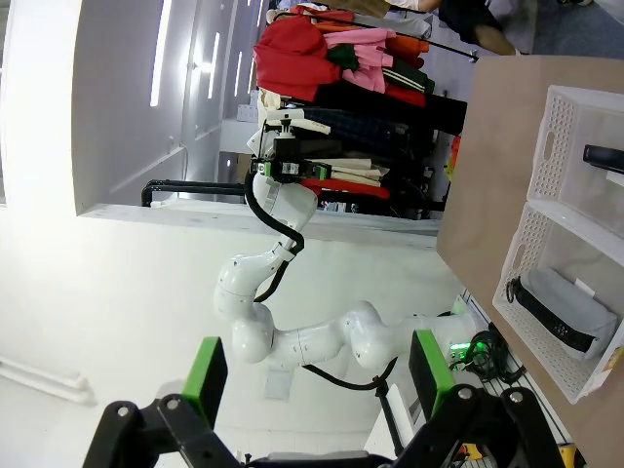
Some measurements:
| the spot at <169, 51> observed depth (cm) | 275.5 |
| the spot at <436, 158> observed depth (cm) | 290.9 |
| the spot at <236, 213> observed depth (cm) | 213.9 |
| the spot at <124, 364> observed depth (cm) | 217.4 |
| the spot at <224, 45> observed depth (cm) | 452.7 |
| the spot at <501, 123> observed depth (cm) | 72.2 |
